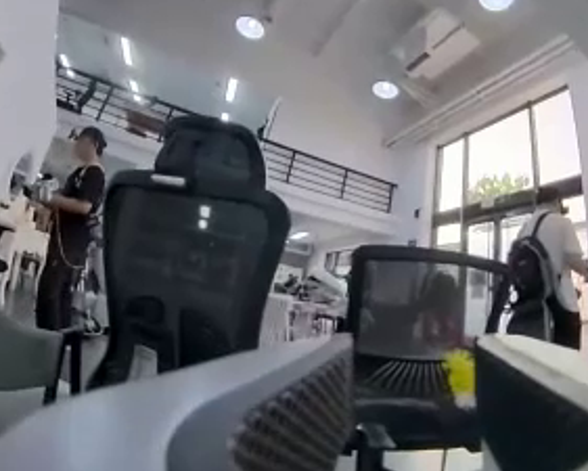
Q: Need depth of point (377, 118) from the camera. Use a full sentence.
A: The depth of point (377, 118) is 686 centimetres.
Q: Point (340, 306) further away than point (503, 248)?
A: no
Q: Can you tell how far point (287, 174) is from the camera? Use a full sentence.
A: In camera coordinates, point (287, 174) has a depth of 622 centimetres.
